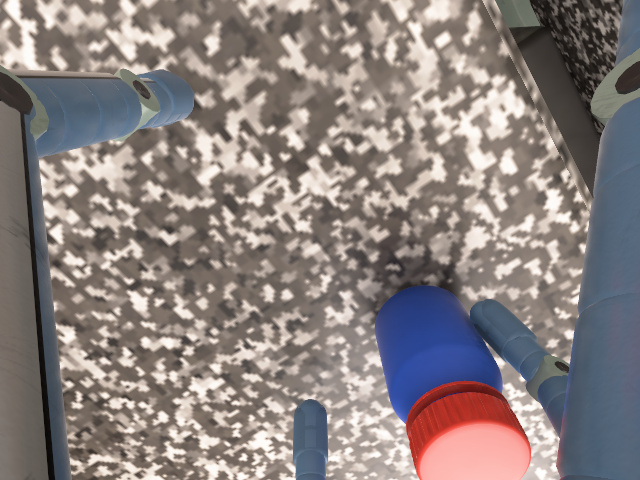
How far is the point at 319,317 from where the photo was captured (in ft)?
0.678

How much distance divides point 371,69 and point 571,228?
0.108m

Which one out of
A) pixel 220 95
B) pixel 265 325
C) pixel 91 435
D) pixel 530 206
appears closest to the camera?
pixel 220 95

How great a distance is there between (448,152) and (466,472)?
0.369 feet

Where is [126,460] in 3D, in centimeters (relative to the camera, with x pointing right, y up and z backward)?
(-10.3, -11.7, -24.1)

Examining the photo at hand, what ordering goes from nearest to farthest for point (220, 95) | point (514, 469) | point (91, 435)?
point (514, 469)
point (220, 95)
point (91, 435)

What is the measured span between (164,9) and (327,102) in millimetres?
64

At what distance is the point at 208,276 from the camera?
197mm

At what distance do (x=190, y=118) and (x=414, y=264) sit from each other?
0.358ft

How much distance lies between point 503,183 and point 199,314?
142 mm

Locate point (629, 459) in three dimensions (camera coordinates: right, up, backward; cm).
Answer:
(2.5, -1.8, -3.7)

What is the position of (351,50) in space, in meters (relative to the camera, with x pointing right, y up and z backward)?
(0.011, 0.067, -0.161)

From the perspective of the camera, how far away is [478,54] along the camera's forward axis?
163 mm

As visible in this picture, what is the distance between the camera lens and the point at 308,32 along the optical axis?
158 millimetres

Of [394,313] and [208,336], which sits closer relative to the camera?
[394,313]

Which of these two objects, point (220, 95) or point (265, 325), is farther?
point (265, 325)

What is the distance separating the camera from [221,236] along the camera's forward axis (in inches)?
7.45

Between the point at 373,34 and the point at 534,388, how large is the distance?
133 millimetres

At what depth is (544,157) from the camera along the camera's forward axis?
179 millimetres

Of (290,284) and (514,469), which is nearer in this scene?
(514,469)

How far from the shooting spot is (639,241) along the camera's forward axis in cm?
4.7

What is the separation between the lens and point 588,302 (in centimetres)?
5.0

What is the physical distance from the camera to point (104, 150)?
17.4 centimetres
